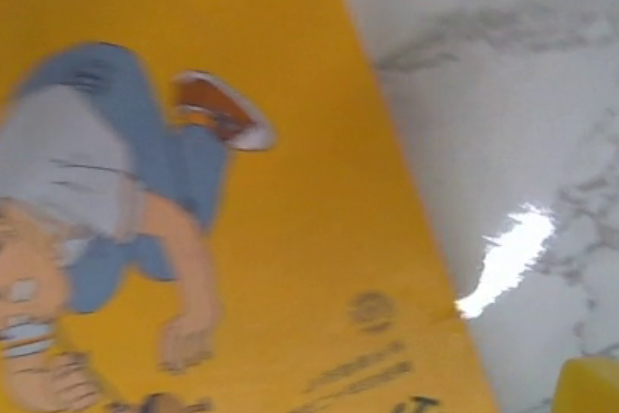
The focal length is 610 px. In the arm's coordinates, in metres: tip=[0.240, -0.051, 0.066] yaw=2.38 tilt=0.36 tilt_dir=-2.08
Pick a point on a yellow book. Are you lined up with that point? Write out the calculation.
Yellow book: at (90, 164)
Going straight down, the gripper lands at: (277, 292)
Offset right in the image ≈ -0.042 m
Offset up in the image ≈ 0.029 m
Image right, in the arm's axes = (cos(yaw), sin(yaw)) = (cos(2.38), sin(2.38)) = (-0.724, 0.690)
Image up, in the arm's axes = (-sin(yaw), cos(yaw)) = (-0.690, -0.724)
Move = offset right × image right + offset up × image up = -0.042 × (-0.724, 0.690) + 0.029 × (-0.690, -0.724) = (0.010, -0.050) m
Goal = tip + move = (0.240, -0.051) + (0.010, -0.050) = (0.250, -0.101) m
Distance to move = √(0.010² + (-0.050)²) = 0.051 m
Lined up (within 0.02 m)? 0.051 ≥ 0.02, so no
